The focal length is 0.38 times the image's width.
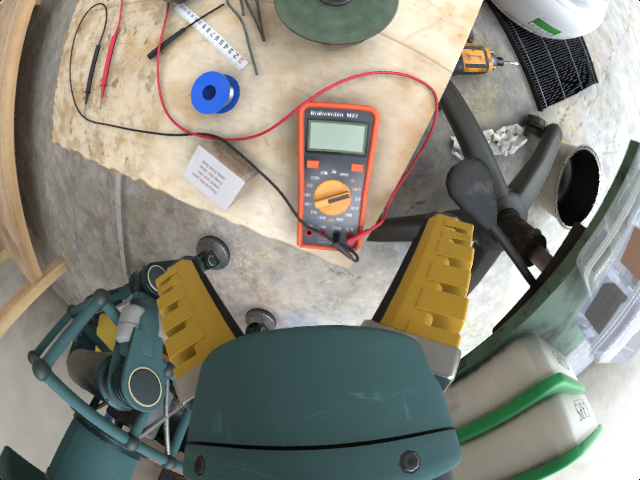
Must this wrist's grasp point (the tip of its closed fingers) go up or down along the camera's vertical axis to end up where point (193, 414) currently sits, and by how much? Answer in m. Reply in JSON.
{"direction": "down", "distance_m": 0.028}

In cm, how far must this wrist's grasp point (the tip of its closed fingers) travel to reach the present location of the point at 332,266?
46.4

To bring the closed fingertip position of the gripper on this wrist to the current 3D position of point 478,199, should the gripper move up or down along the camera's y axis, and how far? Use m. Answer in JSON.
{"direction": "up", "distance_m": 0.047}

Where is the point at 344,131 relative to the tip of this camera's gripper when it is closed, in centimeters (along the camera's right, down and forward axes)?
(2.8, -11.4, 9.7)

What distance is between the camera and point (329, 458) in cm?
2.4

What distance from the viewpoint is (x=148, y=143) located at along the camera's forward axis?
0.878ft

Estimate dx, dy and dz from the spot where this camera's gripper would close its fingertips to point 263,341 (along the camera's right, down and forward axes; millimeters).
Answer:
(-6, 10, -75)

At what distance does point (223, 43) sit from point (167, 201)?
1.497ft

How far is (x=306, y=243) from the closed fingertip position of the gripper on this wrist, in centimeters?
16.2

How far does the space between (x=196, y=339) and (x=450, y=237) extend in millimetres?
98

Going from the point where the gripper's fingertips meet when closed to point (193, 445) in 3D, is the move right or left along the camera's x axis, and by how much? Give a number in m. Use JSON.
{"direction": "left", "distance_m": 0.019}

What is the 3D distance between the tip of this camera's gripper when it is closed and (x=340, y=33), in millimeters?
169

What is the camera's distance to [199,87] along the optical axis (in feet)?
0.67

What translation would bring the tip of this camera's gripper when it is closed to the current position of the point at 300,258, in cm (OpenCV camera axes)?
(-4.2, 3.5, 45.7)

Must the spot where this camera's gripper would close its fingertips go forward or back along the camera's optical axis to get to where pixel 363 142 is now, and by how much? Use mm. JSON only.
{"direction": "forward", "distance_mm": 100}

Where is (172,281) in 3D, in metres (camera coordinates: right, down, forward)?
(-0.066, 0.019, 0.092)

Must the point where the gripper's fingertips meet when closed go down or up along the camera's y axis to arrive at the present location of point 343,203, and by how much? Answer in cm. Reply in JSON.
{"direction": "up", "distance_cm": 4.7}

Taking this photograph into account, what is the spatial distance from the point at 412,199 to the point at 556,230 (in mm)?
494

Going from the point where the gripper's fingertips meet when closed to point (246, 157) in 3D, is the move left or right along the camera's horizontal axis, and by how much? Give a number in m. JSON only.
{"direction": "left", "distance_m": 0.085}

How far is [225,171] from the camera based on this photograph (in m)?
0.24
